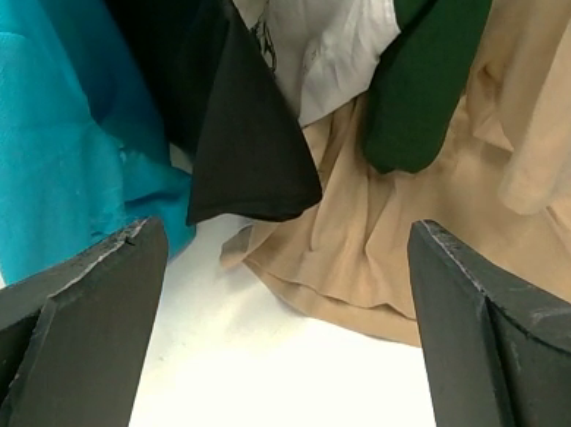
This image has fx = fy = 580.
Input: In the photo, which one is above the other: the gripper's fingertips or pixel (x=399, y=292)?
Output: the gripper's fingertips
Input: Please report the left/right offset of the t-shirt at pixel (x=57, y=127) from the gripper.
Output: left 0.118 metres
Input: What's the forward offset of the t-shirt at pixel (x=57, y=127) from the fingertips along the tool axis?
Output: 0.112 metres
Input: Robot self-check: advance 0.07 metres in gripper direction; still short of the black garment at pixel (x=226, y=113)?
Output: yes
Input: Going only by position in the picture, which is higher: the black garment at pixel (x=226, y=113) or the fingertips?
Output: the black garment at pixel (x=226, y=113)
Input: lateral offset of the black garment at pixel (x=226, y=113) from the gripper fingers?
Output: left 0.040 metres
